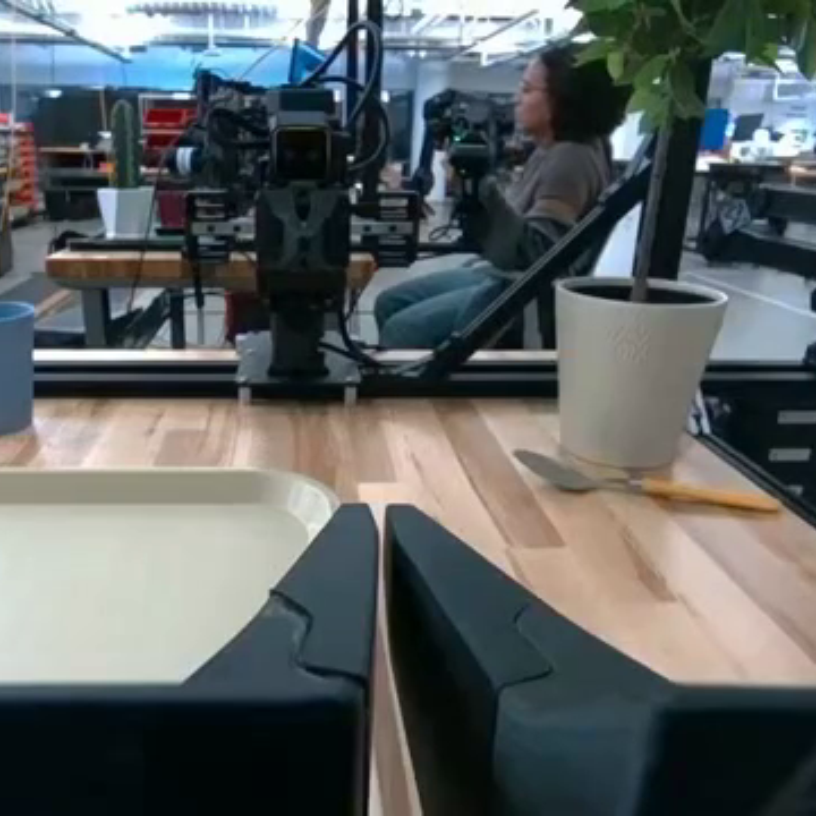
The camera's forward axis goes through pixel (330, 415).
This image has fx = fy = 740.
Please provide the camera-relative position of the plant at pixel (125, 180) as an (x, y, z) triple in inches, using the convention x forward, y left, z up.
(74.1, 20.6, 23.7)
